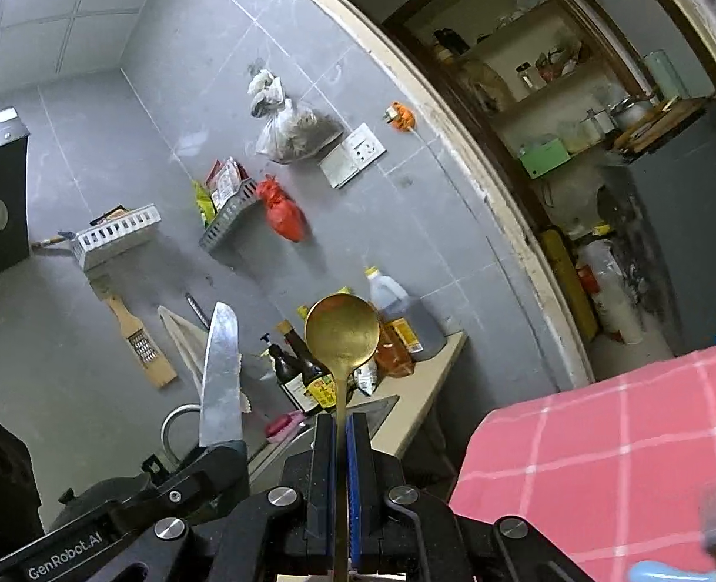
- If I'm looking through this camera, how far away is the gold spoon located at <343, 334>?
- 13.9 cm
- What's the length of the vector from the spot at pixel <450, 328> to the gold spoon located at <343, 334>?
- 79.5 cm
- What's the distance to the pink checked table located at <625, 440> from the camera position?
- 26.1 cm
- The spot at pixel <296, 150> vs the spot at pixel <247, 282>: is the first one nearer the camera?
- yep
- What's the z-distance of the spot at pixel <450, 328> from the camera?
- 89.3 cm
